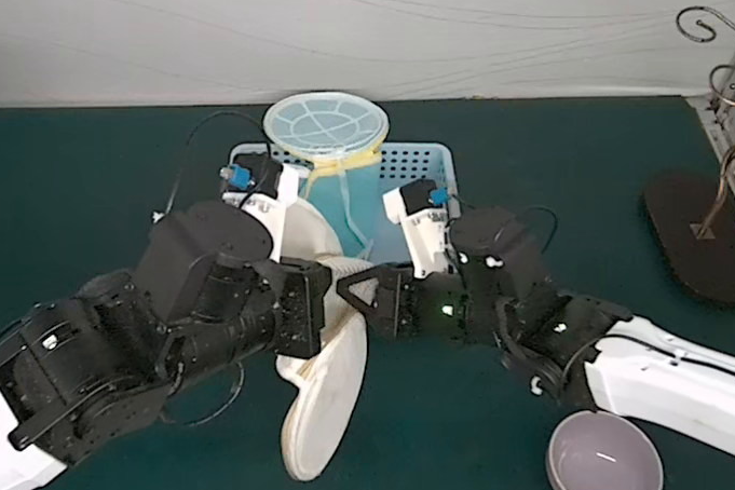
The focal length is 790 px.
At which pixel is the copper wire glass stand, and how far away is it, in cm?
(705, 233), 105.6 cm
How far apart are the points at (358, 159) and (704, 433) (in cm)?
58.1
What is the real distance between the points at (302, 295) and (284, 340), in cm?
4.0
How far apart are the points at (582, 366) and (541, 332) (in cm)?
4.9
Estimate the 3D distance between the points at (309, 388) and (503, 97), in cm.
74.6
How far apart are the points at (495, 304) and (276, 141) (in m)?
0.49
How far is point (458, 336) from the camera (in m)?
0.70
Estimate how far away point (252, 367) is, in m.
0.54
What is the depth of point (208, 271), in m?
0.46
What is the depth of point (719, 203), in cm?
101.1
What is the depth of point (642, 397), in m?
0.56
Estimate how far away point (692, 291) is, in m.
1.01
